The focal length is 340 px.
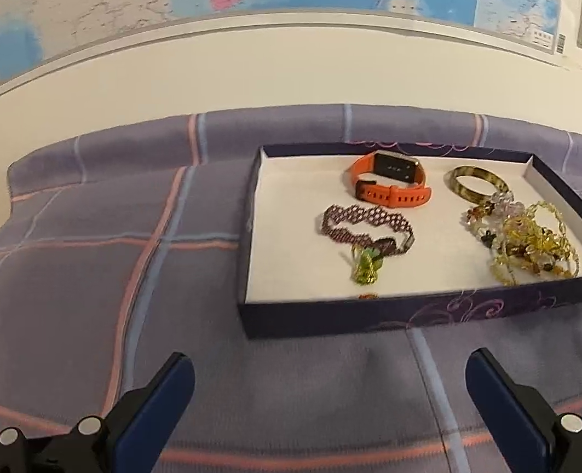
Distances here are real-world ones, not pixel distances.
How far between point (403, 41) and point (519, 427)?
1.241 feet

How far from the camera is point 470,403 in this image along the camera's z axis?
5.38 inches

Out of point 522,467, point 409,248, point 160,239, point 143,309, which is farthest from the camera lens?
point 160,239

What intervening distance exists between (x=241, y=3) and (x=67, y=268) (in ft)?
0.992

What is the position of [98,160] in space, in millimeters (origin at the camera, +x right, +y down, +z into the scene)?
(-241, -97, 365)

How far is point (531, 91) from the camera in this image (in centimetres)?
33.5

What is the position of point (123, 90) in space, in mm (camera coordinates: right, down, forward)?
(-206, -177, 345)

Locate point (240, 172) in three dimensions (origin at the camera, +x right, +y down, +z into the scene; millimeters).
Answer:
(-50, -63, 325)

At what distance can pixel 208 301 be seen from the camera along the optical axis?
200 millimetres

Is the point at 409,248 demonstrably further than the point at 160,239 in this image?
No

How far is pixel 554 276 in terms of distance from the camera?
19.4 centimetres

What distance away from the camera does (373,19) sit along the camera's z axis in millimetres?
305

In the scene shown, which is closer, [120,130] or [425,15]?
[425,15]

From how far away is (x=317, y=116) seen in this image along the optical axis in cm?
35.6

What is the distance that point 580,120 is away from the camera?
346mm

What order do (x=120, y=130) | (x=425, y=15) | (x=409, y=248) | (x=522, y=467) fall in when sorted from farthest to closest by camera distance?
(x=120, y=130)
(x=425, y=15)
(x=409, y=248)
(x=522, y=467)

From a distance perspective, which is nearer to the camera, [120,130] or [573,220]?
[573,220]

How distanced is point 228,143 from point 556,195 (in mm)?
356

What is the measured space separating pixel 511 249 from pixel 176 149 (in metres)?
0.350

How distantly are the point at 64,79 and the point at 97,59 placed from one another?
0.189 feet

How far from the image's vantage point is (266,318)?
16.5cm

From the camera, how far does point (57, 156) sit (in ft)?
1.183

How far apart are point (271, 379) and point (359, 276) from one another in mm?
85
